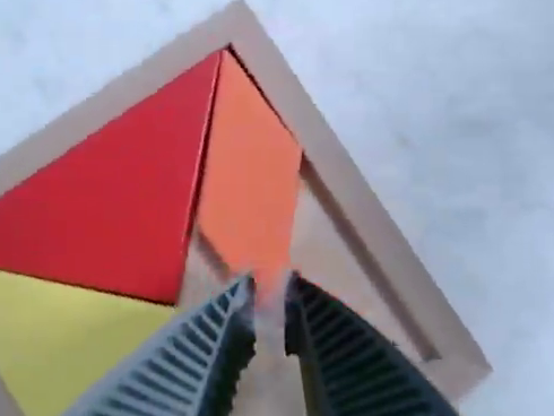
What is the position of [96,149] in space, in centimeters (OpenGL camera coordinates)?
(-4.8, 1.5, -13.7)

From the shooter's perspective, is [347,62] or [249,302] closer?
[249,302]

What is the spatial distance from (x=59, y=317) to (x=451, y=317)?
0.104 m

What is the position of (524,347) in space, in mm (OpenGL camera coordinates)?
(67, -38, -139)

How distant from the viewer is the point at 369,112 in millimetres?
143

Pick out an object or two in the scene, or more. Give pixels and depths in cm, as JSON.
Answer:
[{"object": "tray", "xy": [396, 262], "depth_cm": 13.8}]

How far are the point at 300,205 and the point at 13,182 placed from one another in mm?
77

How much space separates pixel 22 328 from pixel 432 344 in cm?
10.9

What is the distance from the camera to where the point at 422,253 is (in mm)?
141

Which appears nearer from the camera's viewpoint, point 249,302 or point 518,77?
point 249,302

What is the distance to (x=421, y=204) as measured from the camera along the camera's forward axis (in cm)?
14.1

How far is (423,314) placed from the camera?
0.138 m

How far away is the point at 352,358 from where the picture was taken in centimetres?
9.5

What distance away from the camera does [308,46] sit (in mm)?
144

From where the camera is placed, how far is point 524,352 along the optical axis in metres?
0.139

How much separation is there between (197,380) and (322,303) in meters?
0.033

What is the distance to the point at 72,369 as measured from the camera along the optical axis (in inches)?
5.29
